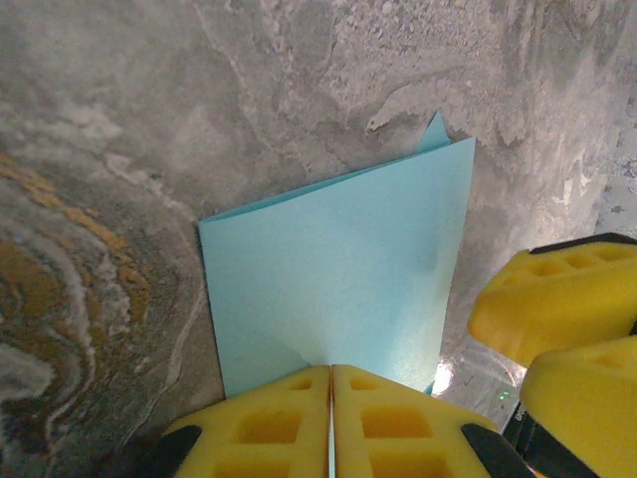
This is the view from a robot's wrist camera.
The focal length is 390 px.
**Question:** Need depth of the point at 213,380 from the camera. Answer in a sentence.
**Answer:** Along the camera's viewing axis, the point at 213,380 is 7.1 centimeters out.

**Question:** Give me the direct distance from the point at 562,185 to the point at 213,380. Answer in a sentence.
**Answer:** The straight-line distance between the point at 562,185 and the point at 213,380 is 27.9 centimeters.

**Question:** How much more depth does the point at 562,185 have than the point at 287,230? Answer in a sentence.
**Answer:** From the camera, the point at 562,185 is more distant than the point at 287,230 by 19.5 centimeters.

**Question:** Estimate the distance between the camera and the point at 540,192. Answer in a sentence.
**Answer:** The distance from the camera to the point at 540,192 is 22.3 centimeters.

**Question:** Looking at this photo, what's the depth of the point at 189,332? Answer in a sentence.
**Answer:** The distance between the camera and the point at 189,332 comes out to 6.4 centimeters.

**Question:** From this vantage point, how far off is the point at 472,64? Answer in a sentence.
**Answer:** The camera is separated from the point at 472,64 by 11.7 centimeters.

**Question:** depth from camera for the point at 414,420
Answer in a sentence.
**Answer:** The camera sees the point at 414,420 at a depth of 7.0 centimeters.

